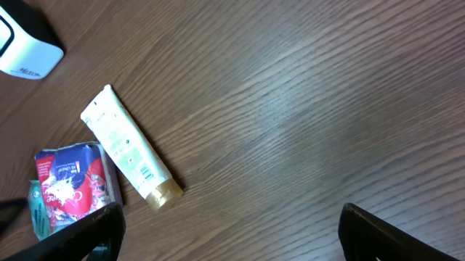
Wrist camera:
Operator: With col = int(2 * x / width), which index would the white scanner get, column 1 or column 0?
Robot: column 0
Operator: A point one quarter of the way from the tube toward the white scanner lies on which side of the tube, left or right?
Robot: left
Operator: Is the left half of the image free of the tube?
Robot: no
